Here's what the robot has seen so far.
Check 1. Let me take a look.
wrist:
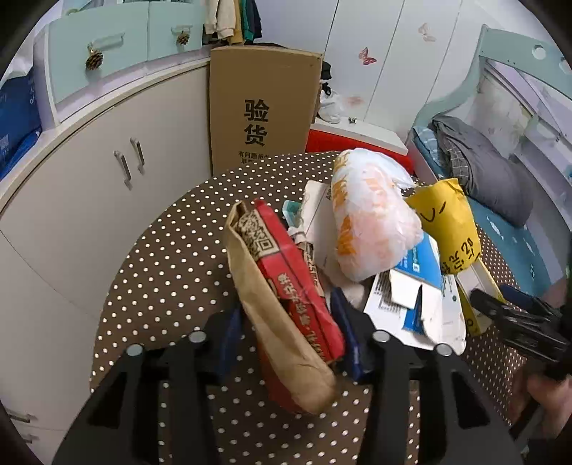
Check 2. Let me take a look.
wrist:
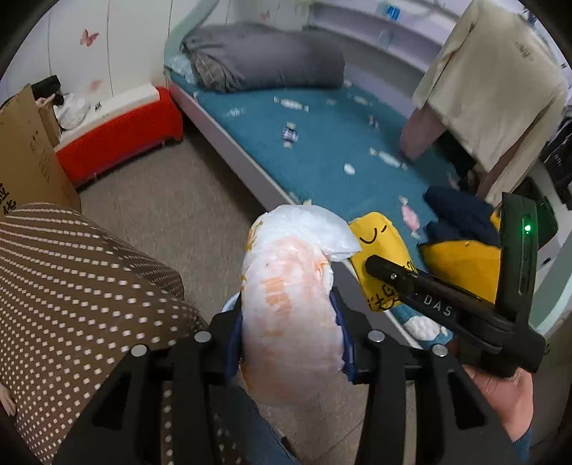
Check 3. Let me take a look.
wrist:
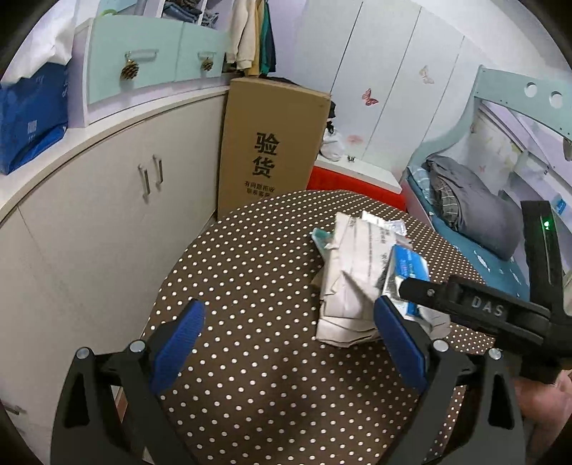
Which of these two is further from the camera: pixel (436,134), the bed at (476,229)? Pixel (436,134)
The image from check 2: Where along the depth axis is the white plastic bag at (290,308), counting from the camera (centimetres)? 9.1 cm
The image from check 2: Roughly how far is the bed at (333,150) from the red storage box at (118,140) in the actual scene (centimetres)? 112.2 cm
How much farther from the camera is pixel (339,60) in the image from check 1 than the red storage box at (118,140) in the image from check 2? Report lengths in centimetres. 21.1 cm
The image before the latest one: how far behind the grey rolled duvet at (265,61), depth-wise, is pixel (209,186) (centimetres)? 29.5 cm
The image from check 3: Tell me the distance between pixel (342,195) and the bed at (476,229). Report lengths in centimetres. 123.3 cm
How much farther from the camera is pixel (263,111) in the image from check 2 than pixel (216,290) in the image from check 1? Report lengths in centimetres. 63.2 cm
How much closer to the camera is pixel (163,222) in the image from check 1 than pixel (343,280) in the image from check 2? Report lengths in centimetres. 36.4 cm
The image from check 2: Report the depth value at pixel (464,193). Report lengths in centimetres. 57.7 cm
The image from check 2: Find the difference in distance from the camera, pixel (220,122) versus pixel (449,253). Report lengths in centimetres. 28.0 cm
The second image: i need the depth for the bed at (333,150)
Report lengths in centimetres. 72.6 cm
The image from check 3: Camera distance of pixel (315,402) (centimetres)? 14.4 cm
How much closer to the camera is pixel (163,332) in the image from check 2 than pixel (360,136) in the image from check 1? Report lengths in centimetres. 108.5 cm
